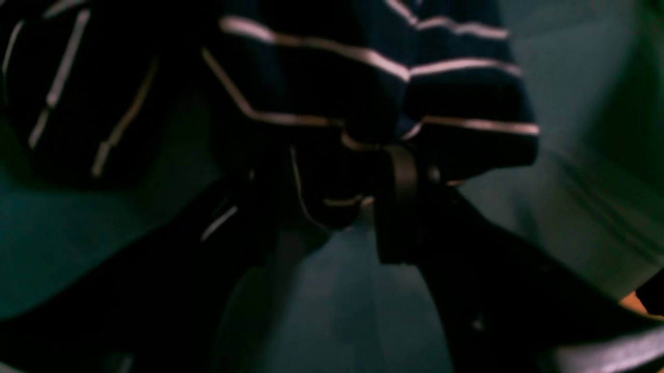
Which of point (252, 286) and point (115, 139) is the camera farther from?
Point (252, 286)
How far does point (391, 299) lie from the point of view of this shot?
14.4 centimeters
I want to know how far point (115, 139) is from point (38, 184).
5.4 centimeters
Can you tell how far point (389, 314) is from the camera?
14.4 centimeters
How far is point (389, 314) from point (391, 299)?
0.8 centimeters
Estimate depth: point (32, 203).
13.0 centimeters
